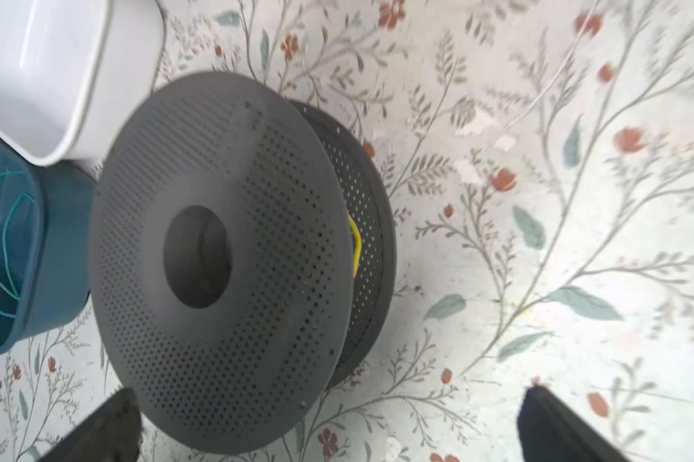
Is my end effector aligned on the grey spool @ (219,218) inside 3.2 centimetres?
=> no
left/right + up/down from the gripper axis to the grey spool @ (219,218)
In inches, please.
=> Left by 2.3 inches, down by 0.9 inches.
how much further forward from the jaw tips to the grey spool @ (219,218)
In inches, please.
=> Approximately 4.9 inches.
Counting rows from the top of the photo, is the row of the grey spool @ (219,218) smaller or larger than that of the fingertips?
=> Smaller.
